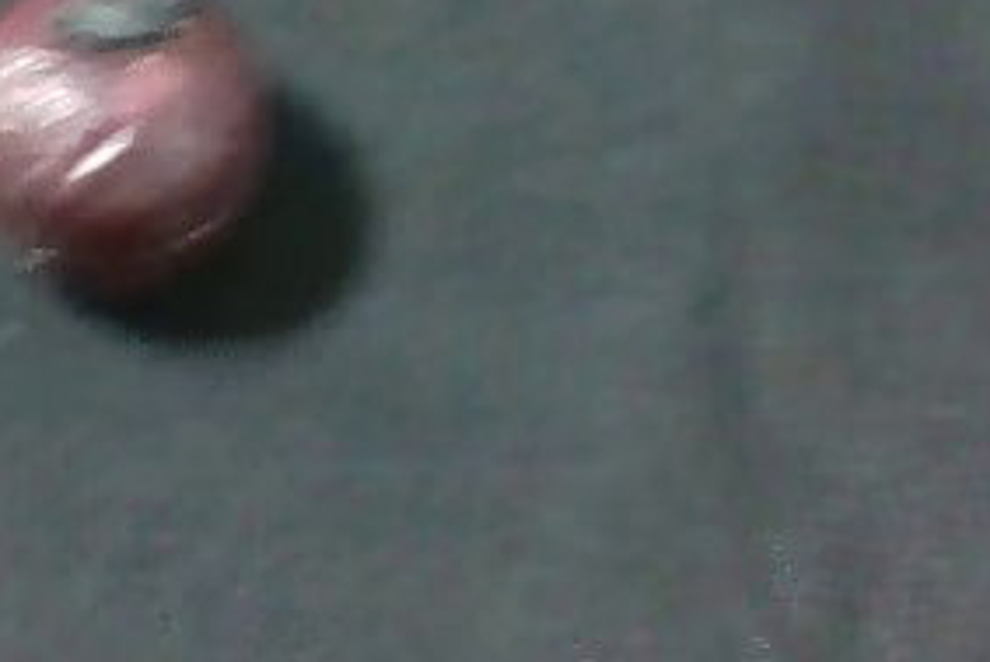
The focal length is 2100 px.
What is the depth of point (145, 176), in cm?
36.8
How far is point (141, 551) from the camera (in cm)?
38.3
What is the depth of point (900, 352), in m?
0.396
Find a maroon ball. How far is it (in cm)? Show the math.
Location: (106, 124)
Edge pixels: (11, 5), (208, 251)
Apparent size = sqrt((208 - 11)**2 + (251 - 5)**2) = 315 px
Physical size ~ 5.7 cm
Distance = focal length * physical size / apparent size = 2100 * 5.7 / 315 = 38.0 cm
